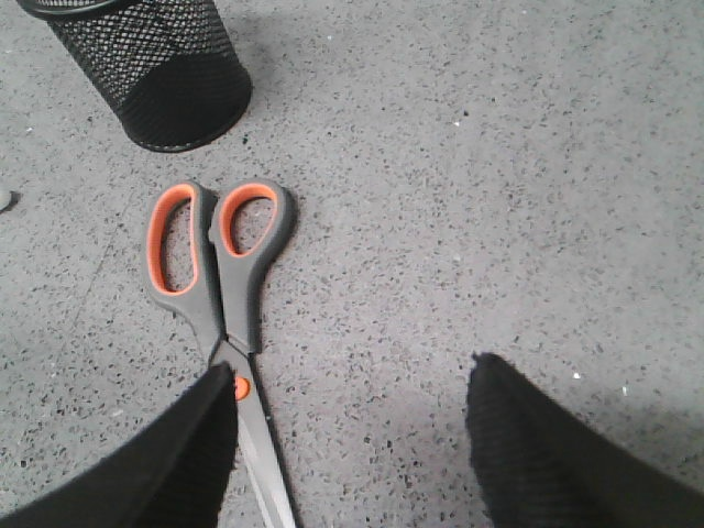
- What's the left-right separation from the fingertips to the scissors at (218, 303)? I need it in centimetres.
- 6.3 centimetres left
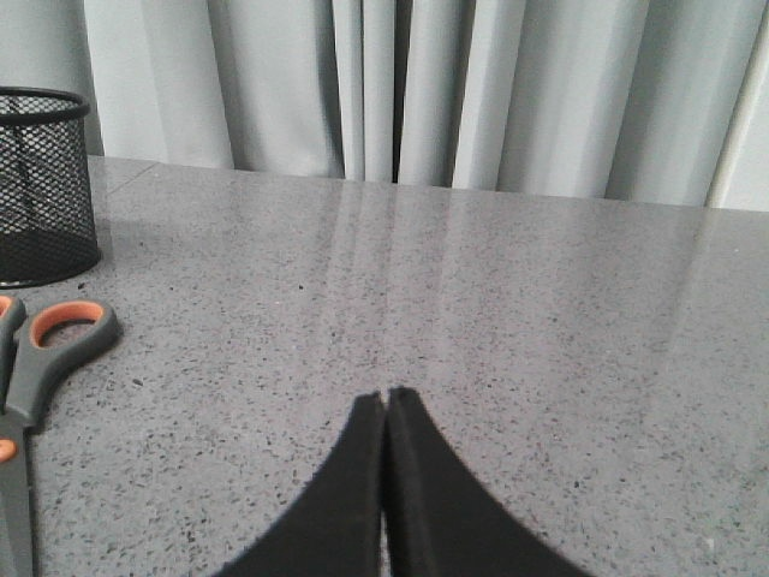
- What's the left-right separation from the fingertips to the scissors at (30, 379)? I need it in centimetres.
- 14.7 centimetres left
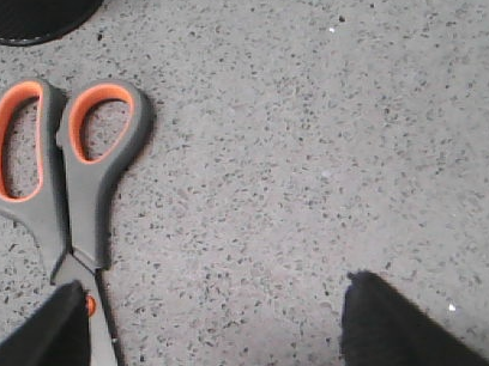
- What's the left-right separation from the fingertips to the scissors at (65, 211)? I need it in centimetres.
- 6.5 centimetres left
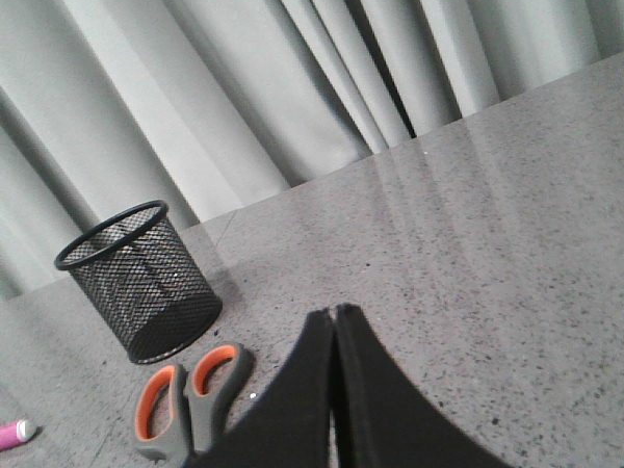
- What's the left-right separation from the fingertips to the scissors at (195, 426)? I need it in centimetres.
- 7.7 centimetres left
